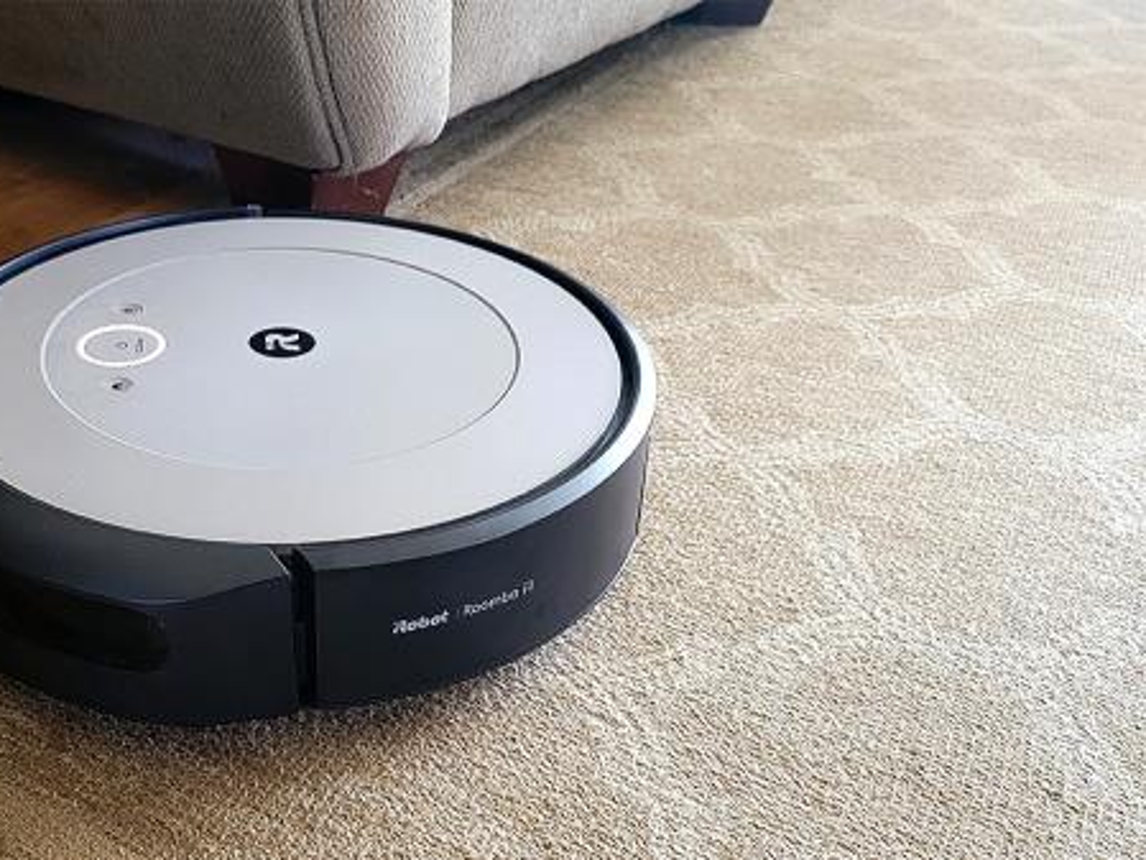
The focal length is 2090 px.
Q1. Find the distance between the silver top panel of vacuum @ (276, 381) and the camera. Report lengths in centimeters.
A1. 93.5 cm

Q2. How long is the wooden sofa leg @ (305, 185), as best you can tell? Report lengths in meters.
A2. 0.104 m

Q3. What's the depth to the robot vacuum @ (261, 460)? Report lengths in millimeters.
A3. 883 mm

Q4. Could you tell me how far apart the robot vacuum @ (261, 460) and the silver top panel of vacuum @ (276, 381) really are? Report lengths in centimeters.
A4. 6.3 cm

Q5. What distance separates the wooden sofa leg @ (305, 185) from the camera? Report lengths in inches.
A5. 50.5 in

